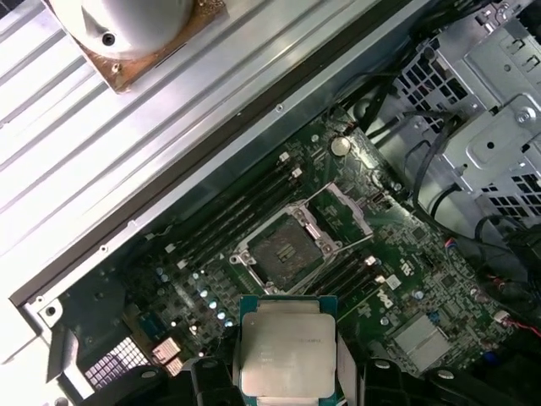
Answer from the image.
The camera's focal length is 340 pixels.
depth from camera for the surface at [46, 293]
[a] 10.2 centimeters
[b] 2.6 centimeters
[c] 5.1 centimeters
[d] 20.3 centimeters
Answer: d
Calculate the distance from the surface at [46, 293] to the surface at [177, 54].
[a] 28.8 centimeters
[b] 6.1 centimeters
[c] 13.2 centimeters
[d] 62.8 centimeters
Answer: a
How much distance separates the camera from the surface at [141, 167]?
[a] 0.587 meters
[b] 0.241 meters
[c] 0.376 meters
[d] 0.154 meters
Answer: c
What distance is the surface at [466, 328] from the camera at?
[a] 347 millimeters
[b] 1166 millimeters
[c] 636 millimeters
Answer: a
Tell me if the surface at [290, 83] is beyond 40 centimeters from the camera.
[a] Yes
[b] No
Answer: b
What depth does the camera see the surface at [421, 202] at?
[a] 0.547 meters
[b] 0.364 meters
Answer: b
